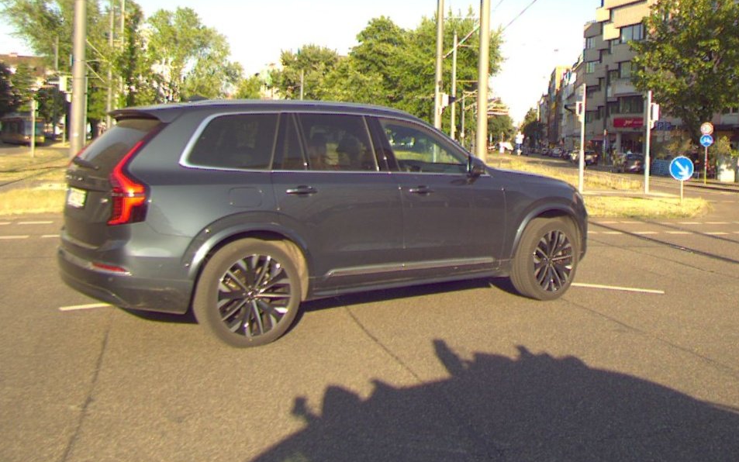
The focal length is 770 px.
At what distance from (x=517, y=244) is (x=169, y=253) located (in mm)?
3197

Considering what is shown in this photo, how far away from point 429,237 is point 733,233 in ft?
29.5

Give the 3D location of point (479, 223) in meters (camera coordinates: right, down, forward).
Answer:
(0.96, -0.06, 6.65)

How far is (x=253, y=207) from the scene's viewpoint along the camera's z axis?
5.49m

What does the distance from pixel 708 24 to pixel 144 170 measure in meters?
47.8

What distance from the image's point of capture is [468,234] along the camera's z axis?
655 centimetres

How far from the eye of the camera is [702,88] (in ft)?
149

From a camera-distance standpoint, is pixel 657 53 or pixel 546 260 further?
pixel 657 53

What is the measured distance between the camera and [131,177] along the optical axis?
521 centimetres

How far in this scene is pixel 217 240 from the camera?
18.1 feet

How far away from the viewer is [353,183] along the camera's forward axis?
594 cm

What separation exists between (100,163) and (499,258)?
3.39 m

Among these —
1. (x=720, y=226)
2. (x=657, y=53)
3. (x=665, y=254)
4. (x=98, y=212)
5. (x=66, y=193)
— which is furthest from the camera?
(x=657, y=53)

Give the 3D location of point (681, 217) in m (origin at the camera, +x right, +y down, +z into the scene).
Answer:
(6.65, -0.27, 16.03)

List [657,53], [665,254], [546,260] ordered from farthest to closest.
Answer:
[657,53]
[665,254]
[546,260]

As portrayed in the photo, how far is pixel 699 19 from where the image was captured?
1803 inches

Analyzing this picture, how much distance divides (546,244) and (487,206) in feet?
2.85

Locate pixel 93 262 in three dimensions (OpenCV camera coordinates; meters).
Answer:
(-1.78, 0.18, 5.19)

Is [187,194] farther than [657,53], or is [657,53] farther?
[657,53]

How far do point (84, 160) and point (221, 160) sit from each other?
903 mm

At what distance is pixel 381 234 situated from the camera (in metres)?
6.12

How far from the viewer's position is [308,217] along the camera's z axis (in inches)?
227
